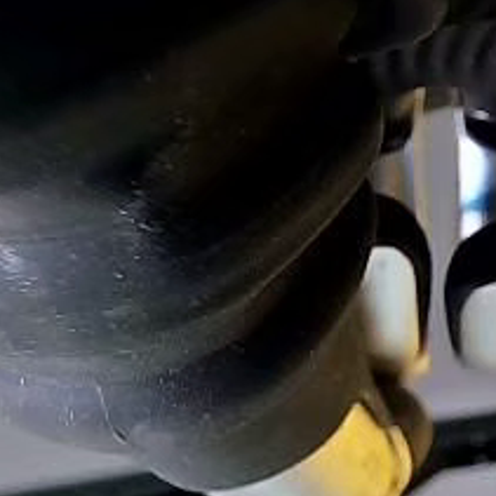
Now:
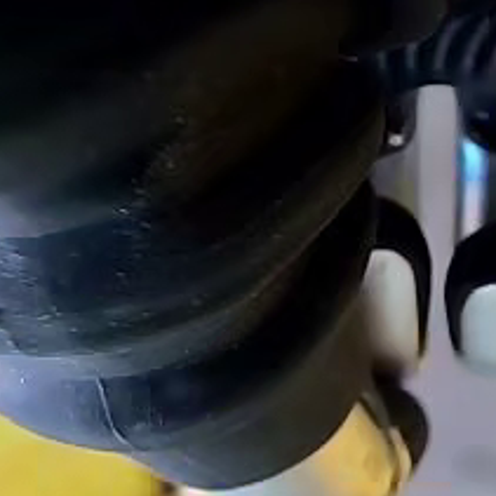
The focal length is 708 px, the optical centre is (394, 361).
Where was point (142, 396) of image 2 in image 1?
on the gripper
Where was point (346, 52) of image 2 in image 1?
on the gripper
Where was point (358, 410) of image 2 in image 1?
on the gripper
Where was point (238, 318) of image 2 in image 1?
on the gripper
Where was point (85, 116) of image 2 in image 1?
on the gripper
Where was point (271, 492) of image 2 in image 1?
on the gripper
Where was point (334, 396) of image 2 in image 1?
on the gripper
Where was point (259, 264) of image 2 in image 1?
on the gripper
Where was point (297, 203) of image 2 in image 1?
on the gripper
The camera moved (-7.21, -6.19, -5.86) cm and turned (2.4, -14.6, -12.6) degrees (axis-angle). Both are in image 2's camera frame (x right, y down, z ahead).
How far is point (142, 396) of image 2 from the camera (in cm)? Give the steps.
Match in image 1: it moves with the camera, so can't triangulate
Depth by eye ~ 7.4 cm
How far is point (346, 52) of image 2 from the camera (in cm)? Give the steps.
Match in image 1: it moves with the camera, so can't triangulate
Depth by eye ~ 6.2 cm
